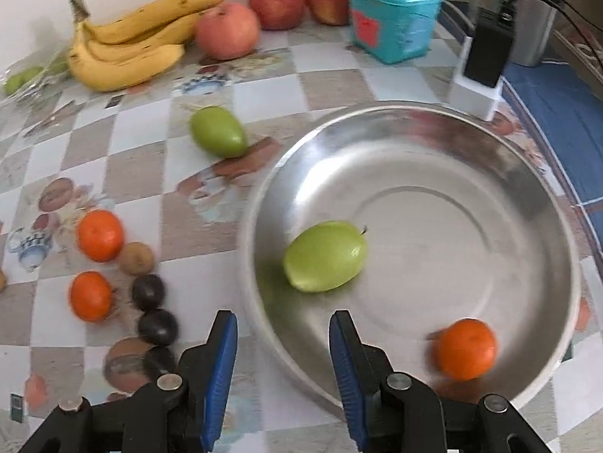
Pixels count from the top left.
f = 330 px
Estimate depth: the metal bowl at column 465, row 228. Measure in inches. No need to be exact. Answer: 9 inches.
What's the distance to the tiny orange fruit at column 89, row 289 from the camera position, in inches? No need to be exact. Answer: 8 inches.
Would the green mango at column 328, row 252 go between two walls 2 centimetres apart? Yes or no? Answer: No.
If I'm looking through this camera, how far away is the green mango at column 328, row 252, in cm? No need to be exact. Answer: 19 centimetres.
